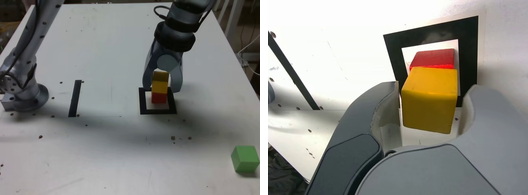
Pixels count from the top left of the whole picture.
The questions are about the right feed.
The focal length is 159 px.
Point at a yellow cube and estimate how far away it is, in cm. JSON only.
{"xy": [429, 99], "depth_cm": 11.5}
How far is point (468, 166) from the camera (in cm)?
5.4
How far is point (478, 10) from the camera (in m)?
0.141
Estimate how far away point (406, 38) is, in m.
0.175
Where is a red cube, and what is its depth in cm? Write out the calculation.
Location: (433, 59)
Opposite edges: (412, 60), (454, 58)
Span in pixels = sqrt((454 - 412)^2 + (60 - 58)^2) = 42 px
Physical span ≈ 4.0 cm
Distance = focal length * physical span / span in pixels = 159 * 4.0 / 42 = 15.1 cm
